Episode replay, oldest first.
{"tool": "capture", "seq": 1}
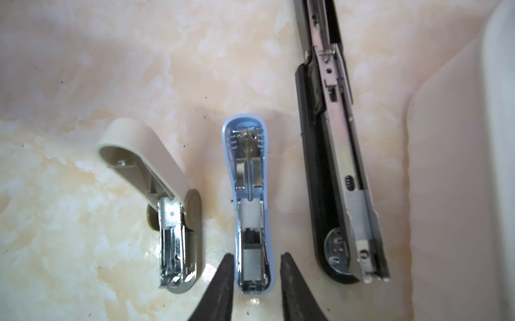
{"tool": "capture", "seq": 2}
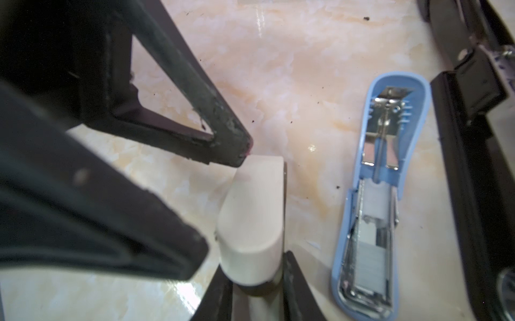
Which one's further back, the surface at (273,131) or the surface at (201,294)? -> the surface at (273,131)
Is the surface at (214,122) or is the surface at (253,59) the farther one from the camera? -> the surface at (253,59)
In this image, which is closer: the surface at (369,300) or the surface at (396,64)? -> the surface at (369,300)
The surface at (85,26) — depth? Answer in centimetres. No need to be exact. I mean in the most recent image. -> about 6 centimetres
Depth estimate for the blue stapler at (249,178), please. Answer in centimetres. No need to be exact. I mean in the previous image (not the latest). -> about 12 centimetres
